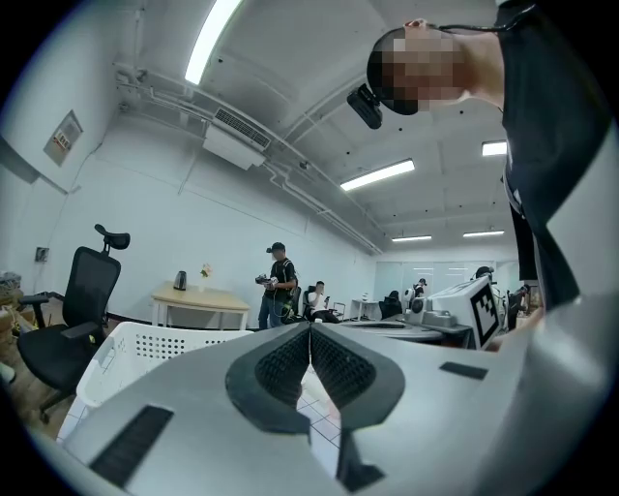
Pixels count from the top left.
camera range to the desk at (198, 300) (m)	1.240
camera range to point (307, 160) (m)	2.084
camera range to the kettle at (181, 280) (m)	1.369
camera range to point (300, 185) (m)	3.052
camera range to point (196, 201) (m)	1.973
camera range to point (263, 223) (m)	2.822
